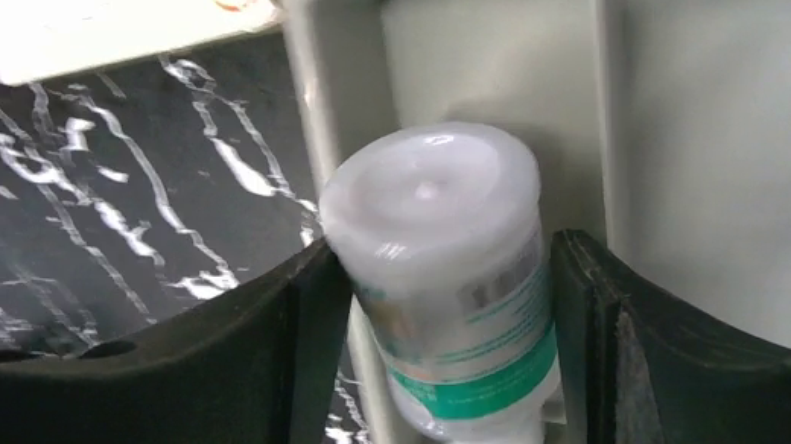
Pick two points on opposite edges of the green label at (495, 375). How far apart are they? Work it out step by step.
Real span: about 3.3 cm
Opposite edges: (417, 398), (555, 358)
Span in pixels = sqrt((555 - 417)^2 + (398 - 358)^2) = 144 px
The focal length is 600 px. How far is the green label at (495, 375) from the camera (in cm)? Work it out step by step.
Distance = focal length * real span / span in pixels = 600 * 3.3 / 144 = 13.8 cm
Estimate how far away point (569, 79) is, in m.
0.155
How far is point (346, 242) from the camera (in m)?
0.119
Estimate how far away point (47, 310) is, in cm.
27.0
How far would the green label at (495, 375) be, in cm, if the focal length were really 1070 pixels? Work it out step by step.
Distance = focal length * real span / span in pixels = 1070 * 3.3 / 144 = 24.5 cm
